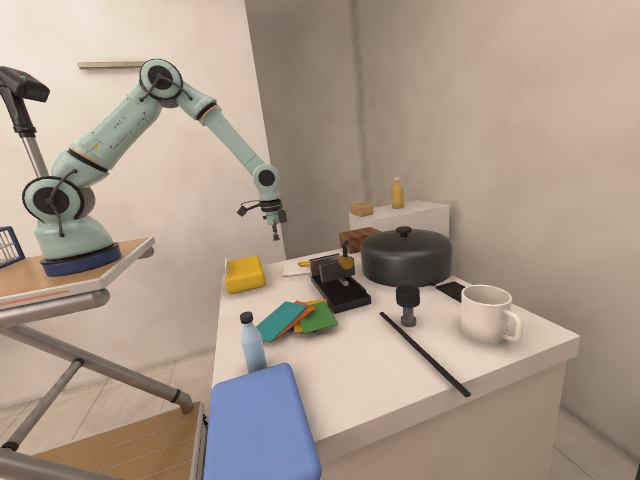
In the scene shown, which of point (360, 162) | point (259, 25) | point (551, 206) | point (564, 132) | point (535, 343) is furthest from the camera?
point (360, 162)

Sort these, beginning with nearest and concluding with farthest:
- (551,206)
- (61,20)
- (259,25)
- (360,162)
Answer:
(551,206) → (61,20) → (259,25) → (360,162)

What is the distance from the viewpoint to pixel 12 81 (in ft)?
2.604

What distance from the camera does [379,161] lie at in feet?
7.528

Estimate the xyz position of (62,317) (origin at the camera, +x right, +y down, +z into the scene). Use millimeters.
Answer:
(-1505, 453, 1590)

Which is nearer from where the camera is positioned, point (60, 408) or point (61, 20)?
point (61, 20)

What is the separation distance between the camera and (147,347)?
1774 mm

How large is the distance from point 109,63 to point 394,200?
5.450 ft

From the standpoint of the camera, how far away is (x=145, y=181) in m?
1.556

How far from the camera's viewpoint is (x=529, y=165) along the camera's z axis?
1.147 meters

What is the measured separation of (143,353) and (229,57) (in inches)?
74.80

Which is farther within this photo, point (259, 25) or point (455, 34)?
point (259, 25)

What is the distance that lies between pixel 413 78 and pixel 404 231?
1320 mm

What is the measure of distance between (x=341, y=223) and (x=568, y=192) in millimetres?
1765

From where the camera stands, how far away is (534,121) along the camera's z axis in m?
1.096

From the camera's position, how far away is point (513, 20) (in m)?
1.099

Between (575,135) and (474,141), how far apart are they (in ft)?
1.450

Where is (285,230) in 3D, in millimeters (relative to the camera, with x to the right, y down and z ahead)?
(-315, -87, 2486)

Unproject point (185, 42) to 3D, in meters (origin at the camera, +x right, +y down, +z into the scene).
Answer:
(-0.723, -1.062, 1.462)

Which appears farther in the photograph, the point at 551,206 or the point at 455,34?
the point at 455,34

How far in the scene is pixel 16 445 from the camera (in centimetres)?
73.0

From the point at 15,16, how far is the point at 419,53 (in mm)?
2031

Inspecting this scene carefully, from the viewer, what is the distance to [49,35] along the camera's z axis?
1.300m
